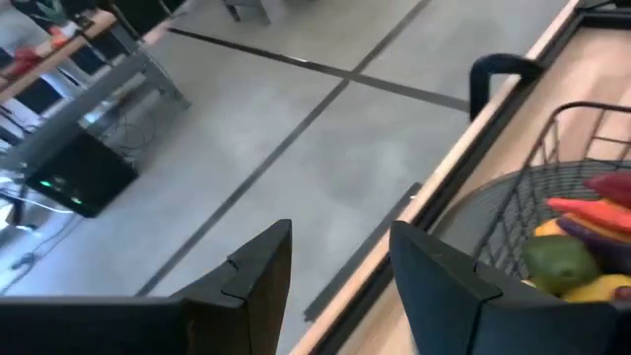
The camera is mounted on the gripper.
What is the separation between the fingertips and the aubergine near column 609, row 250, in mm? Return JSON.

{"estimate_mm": 279}

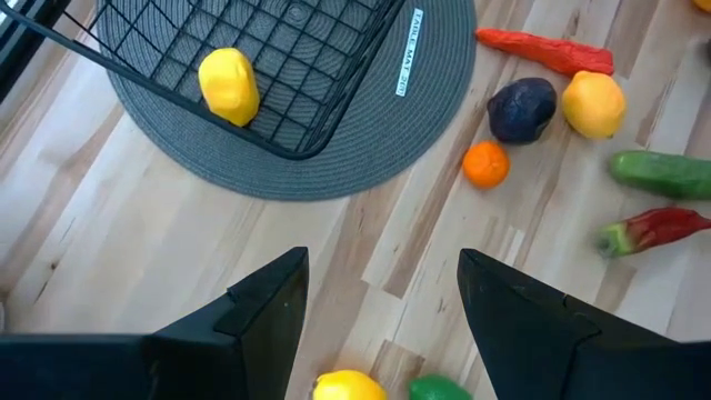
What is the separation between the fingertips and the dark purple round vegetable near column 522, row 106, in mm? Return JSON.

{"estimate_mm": 270}

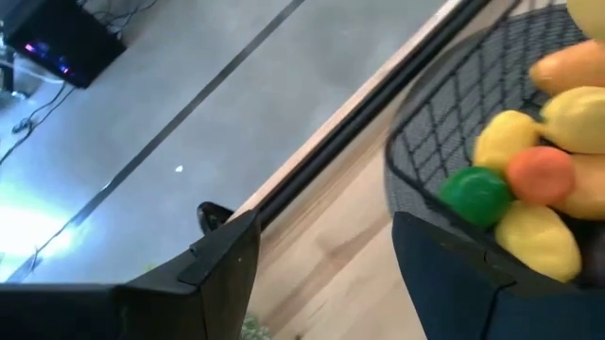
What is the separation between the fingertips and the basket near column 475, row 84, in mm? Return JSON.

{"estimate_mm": 299}

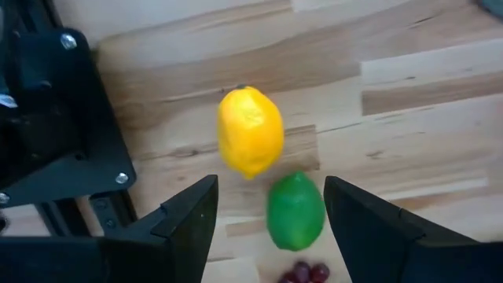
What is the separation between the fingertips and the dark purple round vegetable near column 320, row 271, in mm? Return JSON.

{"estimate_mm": 197}

